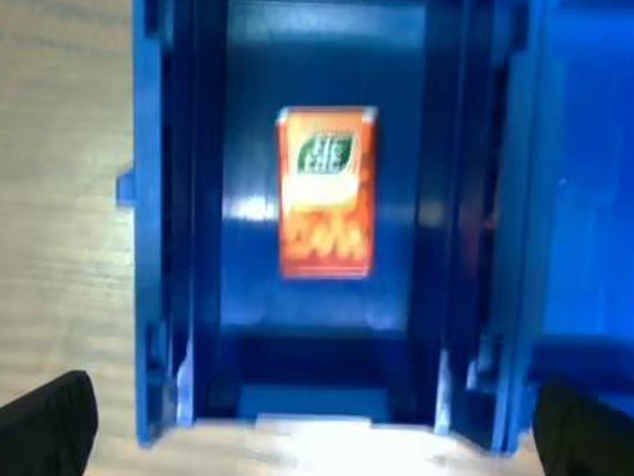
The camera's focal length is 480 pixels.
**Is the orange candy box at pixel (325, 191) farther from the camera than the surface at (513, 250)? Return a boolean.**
True

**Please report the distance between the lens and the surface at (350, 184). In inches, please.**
6.8

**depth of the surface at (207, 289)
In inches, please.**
6.9

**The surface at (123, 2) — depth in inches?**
7.5

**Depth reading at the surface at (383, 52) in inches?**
7.7

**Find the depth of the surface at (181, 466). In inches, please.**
8.5

